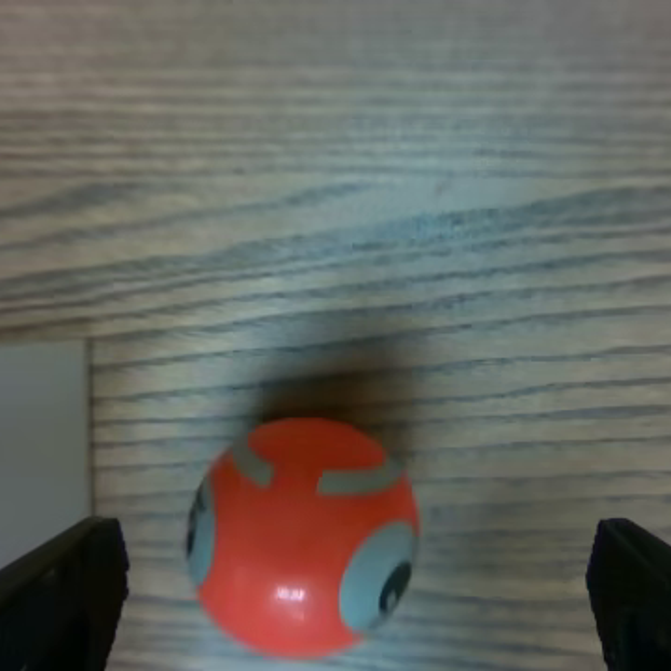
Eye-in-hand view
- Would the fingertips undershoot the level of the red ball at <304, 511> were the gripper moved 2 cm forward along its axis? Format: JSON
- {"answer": true}
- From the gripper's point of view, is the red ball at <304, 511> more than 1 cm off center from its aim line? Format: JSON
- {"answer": true}
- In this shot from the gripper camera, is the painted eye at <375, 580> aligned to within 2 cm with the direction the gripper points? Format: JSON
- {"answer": false}
